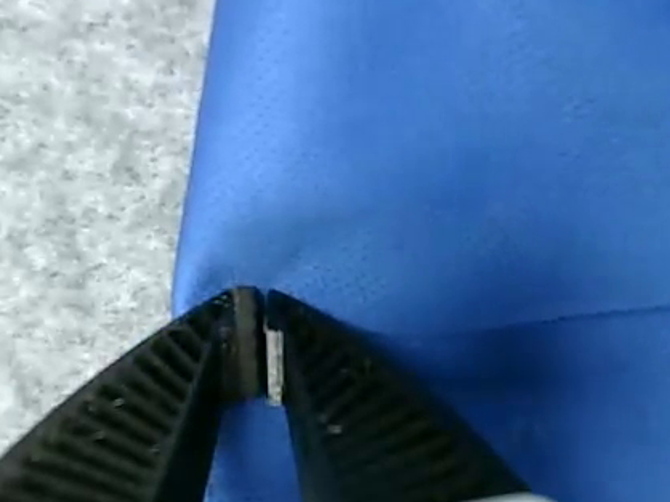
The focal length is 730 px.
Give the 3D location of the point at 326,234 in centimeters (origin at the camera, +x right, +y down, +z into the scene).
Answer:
(-0.1, -0.3, 11.6)

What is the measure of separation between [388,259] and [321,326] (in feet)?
0.051

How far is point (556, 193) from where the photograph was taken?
0.115m

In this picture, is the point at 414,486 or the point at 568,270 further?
the point at 568,270

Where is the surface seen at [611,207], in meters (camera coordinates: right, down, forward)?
(0.042, -0.007, 0.115)

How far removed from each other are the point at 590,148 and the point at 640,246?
0.057 feet

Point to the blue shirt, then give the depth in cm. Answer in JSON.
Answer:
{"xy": [510, 135], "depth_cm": 11.2}

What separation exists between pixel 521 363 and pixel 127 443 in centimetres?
6.5

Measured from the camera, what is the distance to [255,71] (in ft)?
0.355

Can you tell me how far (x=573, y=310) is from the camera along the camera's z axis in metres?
0.120

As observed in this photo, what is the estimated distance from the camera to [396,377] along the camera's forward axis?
0.336ft

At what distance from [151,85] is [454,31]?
4.7 centimetres

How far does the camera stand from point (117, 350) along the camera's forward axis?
0.376 ft

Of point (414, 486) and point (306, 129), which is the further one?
point (306, 129)

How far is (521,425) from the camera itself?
4.91 inches

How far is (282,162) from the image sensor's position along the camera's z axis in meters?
0.112

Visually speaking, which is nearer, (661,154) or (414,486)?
(414,486)

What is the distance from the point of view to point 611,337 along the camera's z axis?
0.122 metres
